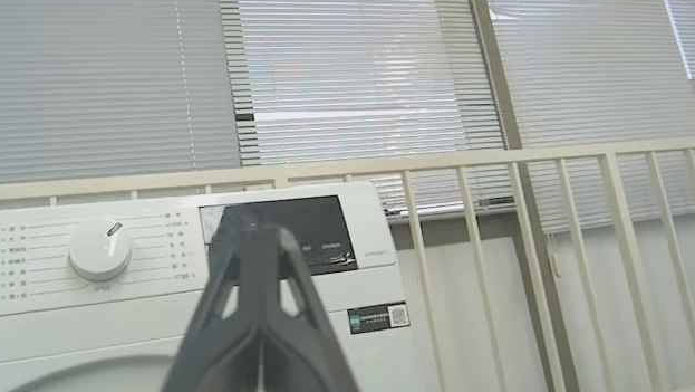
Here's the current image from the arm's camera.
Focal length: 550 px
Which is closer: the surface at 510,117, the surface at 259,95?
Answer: The surface at 259,95 sits closer.
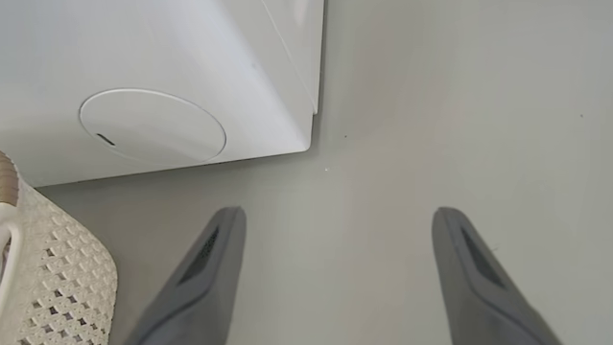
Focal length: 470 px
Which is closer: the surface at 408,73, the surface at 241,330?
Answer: The surface at 241,330 sits closer.
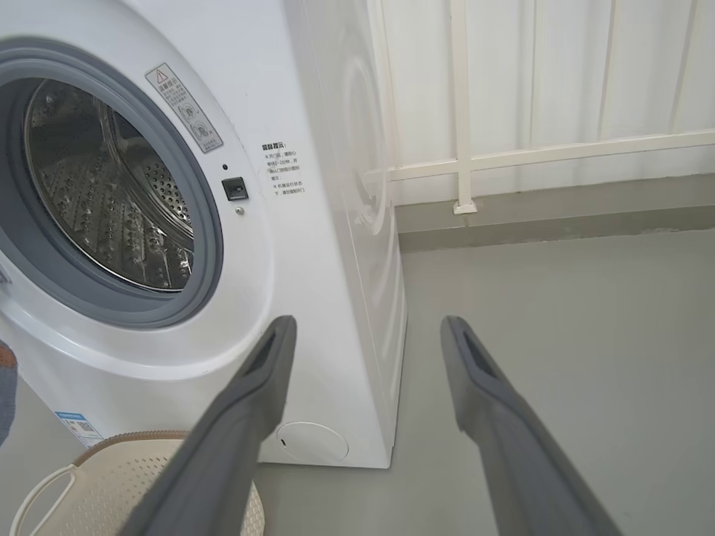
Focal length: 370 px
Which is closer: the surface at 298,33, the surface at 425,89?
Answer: The surface at 298,33 sits closer.
